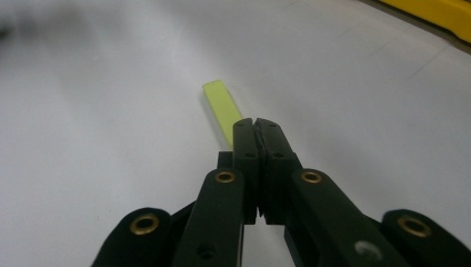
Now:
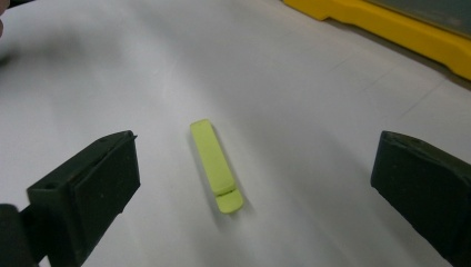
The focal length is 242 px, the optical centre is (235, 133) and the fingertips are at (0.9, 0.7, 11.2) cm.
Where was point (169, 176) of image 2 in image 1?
[183, 134]
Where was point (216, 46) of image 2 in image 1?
[221, 13]
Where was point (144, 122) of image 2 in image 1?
[154, 86]
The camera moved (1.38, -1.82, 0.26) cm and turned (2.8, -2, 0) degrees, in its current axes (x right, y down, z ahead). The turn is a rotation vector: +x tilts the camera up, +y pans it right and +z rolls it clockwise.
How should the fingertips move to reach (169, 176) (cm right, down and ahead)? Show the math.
In image 1: (183, 134)
Lens distortion: small
Without the rotation = (183, 134) rotated by (-2.8, 2, 0) degrees = (192, 146)
Parallax in y = 146 − 176 = -30 px
Pixels from centre = 146 − 133 = 13 px
Depth = (focal length × move down − pixels from centre × move ahead) ÷ parallax = (242 × (-1.82) − 13 × 0.26) ÷ (-30) = (-440.44 − 3.38) ÷ (-30) = -443.82 ÷ (-30) = 14.8 cm
Right of the camera = (x − centre x) × depth ÷ focal length = (169 − 235) × 14.8 ÷ 242 = -4.0 cm
Down from the camera = (y − centre y) × depth ÷ focal length = (176 − 133) × 14.8 ÷ 242 = 2.6 cm
Offset = (right, down, depth) − fingertips = (-4.0, 2.6, 14.8) − (0.9, 0.7, 11.2) = (-4.9, 1.9, 3.6) cm
Would the fingertips close on that exact spot? no
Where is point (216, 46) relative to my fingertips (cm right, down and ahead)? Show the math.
In image 1: (221, 13)
Lens distortion: small
Without the rotation = (221, 13) rotated by (-2.8, 2, 0) degrees = (230, 28)
Parallax in y = 28 − 46 = -18 px
Pixels from centre = 28 − 133 = -105 px
Depth = (focal length × move down − pixels from centre × move ahead) ÷ parallax = (242 × (-1.82) − (-105) × 0.26) ÷ (-18) = (-440.44 − (-27.3)) ÷ (-18) = -413.14 ÷ (-18) = 23.0 cm
Right of the camera = (x − centre x) × depth ÷ focal length = (216 − 235) × 23.0 ÷ 242 = -1.8 cm
Down from the camera = (y − centre y) × depth ÷ focal length = (46 − 133) × 23.0 ÷ 242 = -8.3 cm
Offset = (right, down, depth) − fingertips = (-1.8, -8.3, 23.0) − (0.9, 0.7, 11.2) = (-2.7, -9.0, 11.8) cm
Would the fingertips close on that exact spot? no
